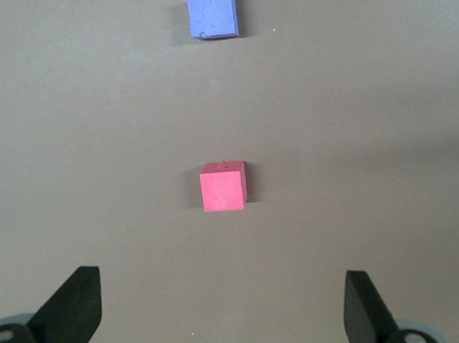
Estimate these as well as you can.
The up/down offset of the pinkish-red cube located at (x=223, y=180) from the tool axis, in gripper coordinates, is 1.5 in down.
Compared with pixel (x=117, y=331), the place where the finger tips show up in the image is higher.
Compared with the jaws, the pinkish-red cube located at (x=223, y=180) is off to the left.
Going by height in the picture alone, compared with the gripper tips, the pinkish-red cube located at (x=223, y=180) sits higher.
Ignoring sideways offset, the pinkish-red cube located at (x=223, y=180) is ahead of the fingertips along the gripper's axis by 17.2 in.
